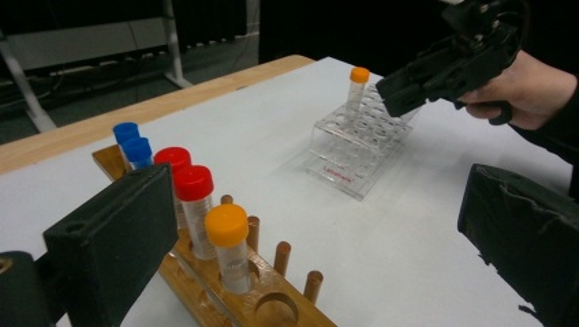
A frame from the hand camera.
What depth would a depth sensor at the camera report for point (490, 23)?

11.0 inches.

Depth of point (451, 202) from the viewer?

14.0 inches.

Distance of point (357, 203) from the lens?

13.4 inches.

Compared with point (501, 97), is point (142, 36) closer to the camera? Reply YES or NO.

NO.

